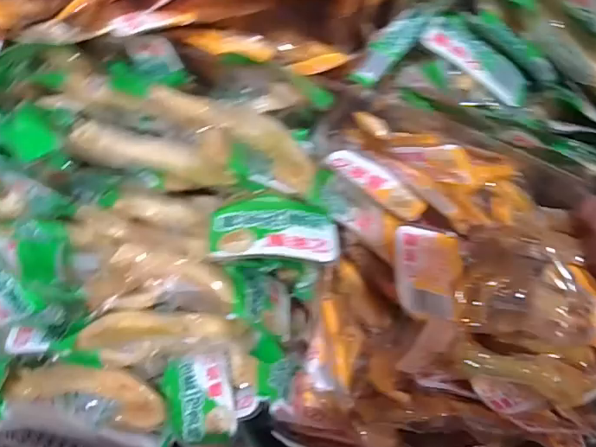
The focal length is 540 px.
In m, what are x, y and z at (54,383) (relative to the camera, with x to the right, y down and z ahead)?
(-0.161, 0.103, 0.315)

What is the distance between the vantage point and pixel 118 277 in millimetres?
319

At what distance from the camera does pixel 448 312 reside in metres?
0.35

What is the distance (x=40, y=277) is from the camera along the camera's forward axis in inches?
11.83

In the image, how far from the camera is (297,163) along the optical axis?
0.34 meters

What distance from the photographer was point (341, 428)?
353 mm

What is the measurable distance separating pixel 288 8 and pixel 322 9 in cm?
2.5

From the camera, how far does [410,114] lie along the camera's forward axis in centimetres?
39.0

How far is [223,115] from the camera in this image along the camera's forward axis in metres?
0.33

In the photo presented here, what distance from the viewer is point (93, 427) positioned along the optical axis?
0.32m

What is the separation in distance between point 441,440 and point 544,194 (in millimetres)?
226

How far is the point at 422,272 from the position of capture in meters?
0.36

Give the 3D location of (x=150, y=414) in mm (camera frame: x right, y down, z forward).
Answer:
(-100, 128, 336)

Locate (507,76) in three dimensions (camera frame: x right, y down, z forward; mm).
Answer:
(136, -99, 320)
